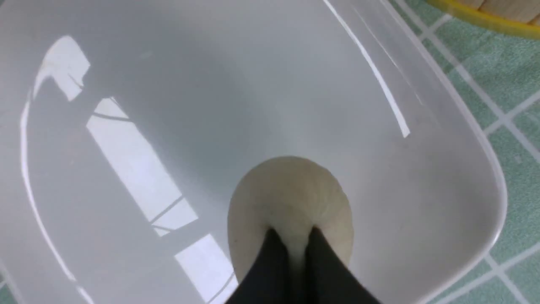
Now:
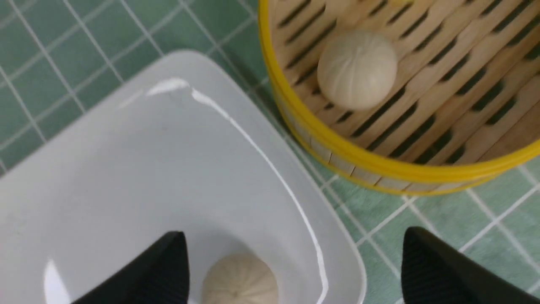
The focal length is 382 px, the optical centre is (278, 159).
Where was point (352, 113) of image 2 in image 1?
out of view
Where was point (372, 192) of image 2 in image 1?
[518, 40]
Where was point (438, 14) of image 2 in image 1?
out of view
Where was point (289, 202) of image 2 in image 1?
[363, 68]
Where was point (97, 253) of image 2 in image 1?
[101, 156]
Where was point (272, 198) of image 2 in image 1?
[333, 64]
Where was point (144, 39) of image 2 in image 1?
out of view
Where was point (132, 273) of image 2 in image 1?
on the gripper
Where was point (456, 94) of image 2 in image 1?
out of view
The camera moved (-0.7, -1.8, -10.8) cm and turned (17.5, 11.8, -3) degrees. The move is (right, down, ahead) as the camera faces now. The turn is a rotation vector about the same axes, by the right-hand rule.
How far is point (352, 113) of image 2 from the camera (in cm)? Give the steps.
Match in image 1: out of view, so can't triangulate
Depth by eye: about 27.0 cm
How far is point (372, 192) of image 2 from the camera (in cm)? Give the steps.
Match in image 1: (518, 40)
Lens distortion: small
With the camera's turn undone = (518, 40) rotated by (-17.5, -11.8, 3) degrees = (415, 175)
Parallax in x = 415 - 372 = 43 px
Pixels from centre = 415 - 278 = 137 px
Depth = (focal length * move right - pixels from centre * move ahead) / parallax = (382 * (-0.7) - 137 * (-10.8)) / 43 = (-267.4 - (-1479.6)) / 43 = 1212.2 / 43 = 28.2 cm
